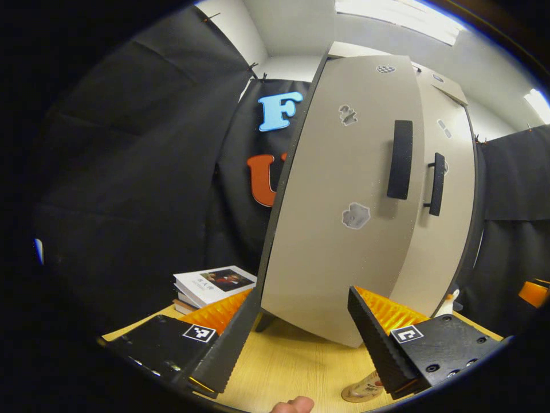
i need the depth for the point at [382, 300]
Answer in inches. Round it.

4

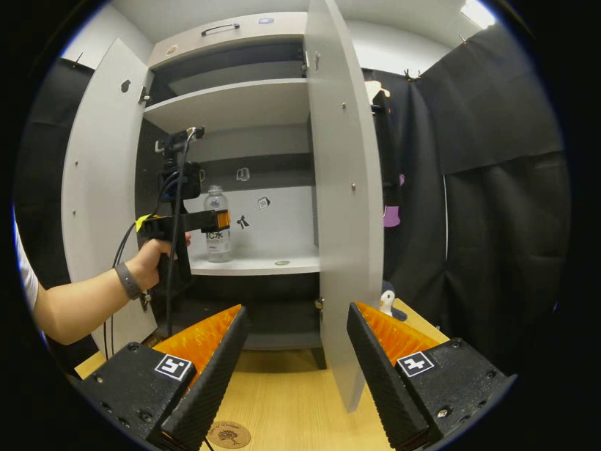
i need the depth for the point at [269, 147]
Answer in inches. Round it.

27

